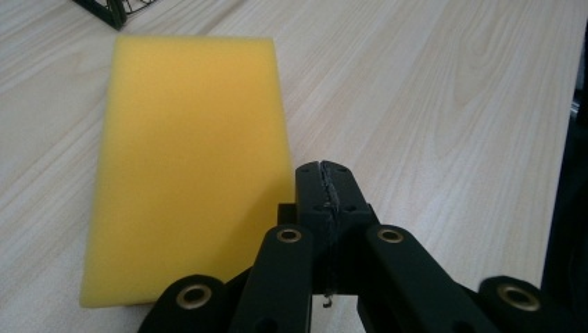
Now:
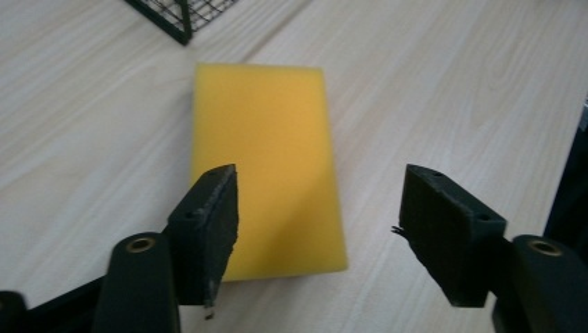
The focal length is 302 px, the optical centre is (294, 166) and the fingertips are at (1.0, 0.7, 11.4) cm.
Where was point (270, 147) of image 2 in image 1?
[205, 130]
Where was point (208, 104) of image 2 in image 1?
[128, 81]
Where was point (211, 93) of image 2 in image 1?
[132, 69]
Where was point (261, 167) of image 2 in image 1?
[191, 154]
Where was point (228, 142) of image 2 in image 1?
[149, 125]
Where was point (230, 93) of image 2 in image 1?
[157, 68]
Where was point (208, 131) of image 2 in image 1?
[125, 112]
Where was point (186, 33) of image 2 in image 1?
[117, 14]
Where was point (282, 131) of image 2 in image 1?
[221, 110]
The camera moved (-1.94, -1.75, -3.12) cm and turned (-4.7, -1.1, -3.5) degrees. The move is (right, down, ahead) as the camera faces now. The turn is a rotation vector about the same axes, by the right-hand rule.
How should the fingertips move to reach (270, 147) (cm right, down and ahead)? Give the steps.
Same point in image 1: (205, 130)
Lens distortion: small
Corrected for the turn = (205, 130) rotated by (4.7, 1.1, 3.5) degrees = (213, 100)
Parallax in x = 213 - 270 = -57 px
Pixels from centre = 213 - 294 = -81 px
Depth = (focal length · move right - pixels from centre · move ahead) / parallax = (302 · (-1.94) - (-81) · (-3.12)) / (-57) = (-585.88 - 252.72) / (-57) = -838.6 / (-57) = 14.7 cm
Right of the camera = (x - centre x) · depth / focal length = (270 - 294) · 14.7 / 302 = -1.2 cm
Down from the camera = (y - centre y) · depth / focal length = (147 - 166) · 14.7 / 302 = -0.9 cm
From the fingertips = (right, down, depth) - fingertips = (-1.2, -0.9, 14.7) - (1.0, 0.7, 11.4) = (-2.2, -1.6, 3.3) cm
Between the fingers? no
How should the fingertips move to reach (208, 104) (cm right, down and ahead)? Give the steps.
Same point in image 1: (128, 81)
Lens distortion: small
Corrected for the turn = (128, 81) rotated by (4.7, 1.1, 3.5) degrees = (137, 45)
Parallax in x = 137 - 208 = -71 px
Pixels from centre = 137 - 294 = -157 px
Depth = (focal length · move right - pixels from centre · move ahead) / parallax = (302 · (-1.94) - (-157) · (-3.12)) / (-71) = (-585.88 - 489.84) / (-71) = -1075.72 / (-71) = 15.2 cm
Right of the camera = (x - centre x) · depth / focal length = (208 - 294) · 15.2 / 302 = -4.3 cm
Down from the camera = (y - centre y) · depth / focal length = (104 - 166) · 15.2 / 302 = -3.1 cm
From the fingertips = (right, down, depth) - fingertips = (-4.3, -3.1, 15.2) - (1.0, 0.7, 11.4) = (-5.3, -3.8, 3.8) cm
Between the fingers? no
